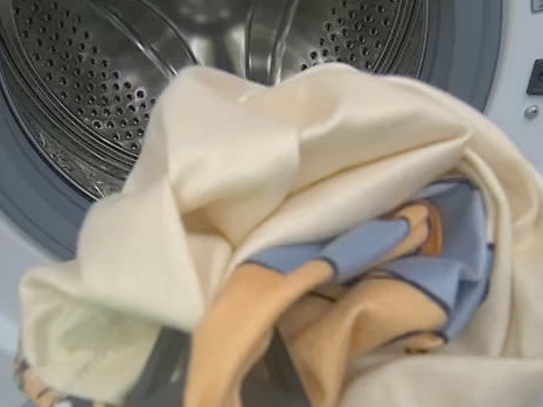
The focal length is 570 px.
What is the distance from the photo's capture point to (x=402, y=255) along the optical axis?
0.333ft

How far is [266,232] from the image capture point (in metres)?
0.09

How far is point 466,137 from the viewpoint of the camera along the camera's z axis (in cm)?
10.6

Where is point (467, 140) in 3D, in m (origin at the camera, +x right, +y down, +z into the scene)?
(0.035, -0.011, 0.106)

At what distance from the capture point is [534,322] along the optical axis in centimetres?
10.8

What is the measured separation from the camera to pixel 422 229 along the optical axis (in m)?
0.10

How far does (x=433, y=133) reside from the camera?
10.5cm

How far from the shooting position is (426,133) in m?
0.10

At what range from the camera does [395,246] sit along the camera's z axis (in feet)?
0.32

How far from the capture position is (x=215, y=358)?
75mm

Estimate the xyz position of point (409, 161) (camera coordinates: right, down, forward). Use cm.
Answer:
(2.4, -0.7, 10.2)
